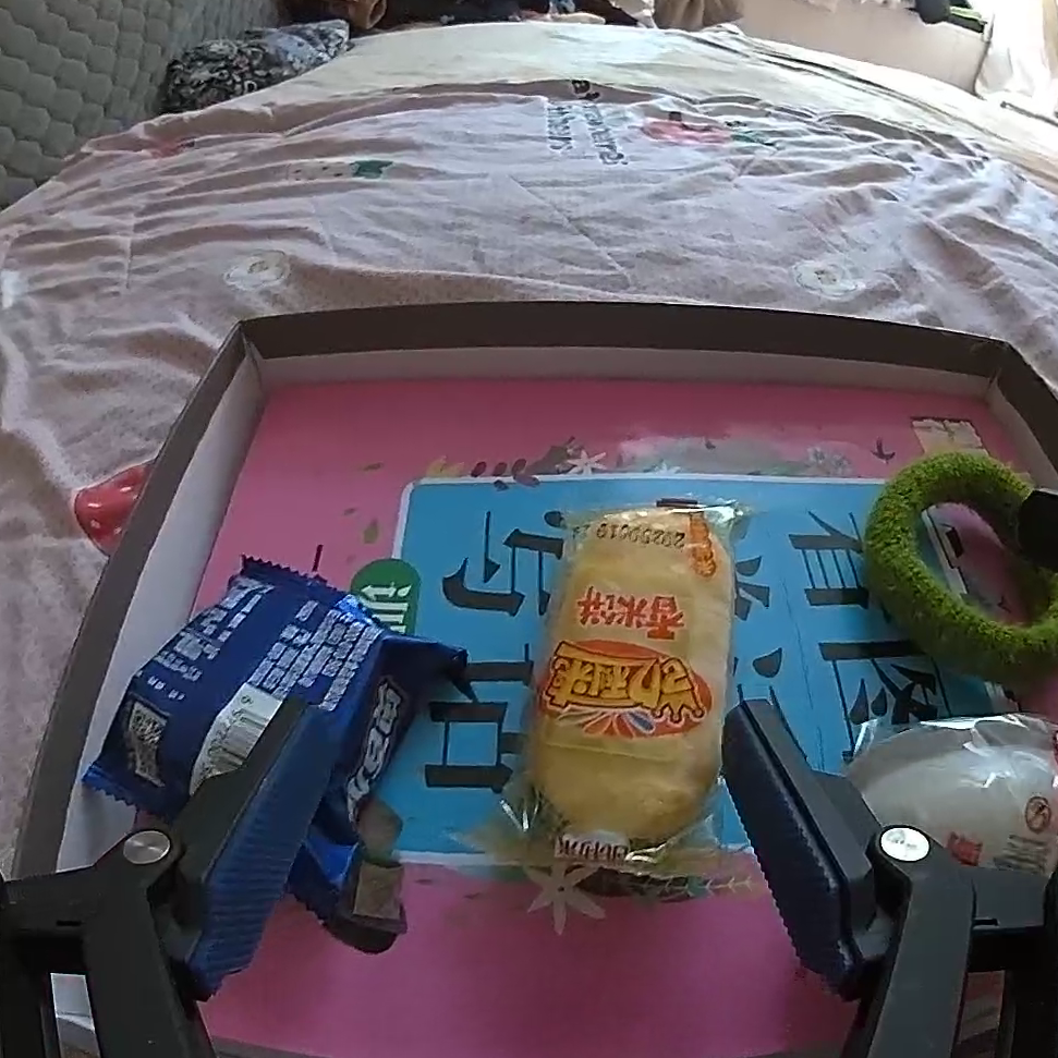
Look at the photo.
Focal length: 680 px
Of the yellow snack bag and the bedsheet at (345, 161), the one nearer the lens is the yellow snack bag.
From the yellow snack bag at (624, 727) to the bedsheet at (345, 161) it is 17 inches.
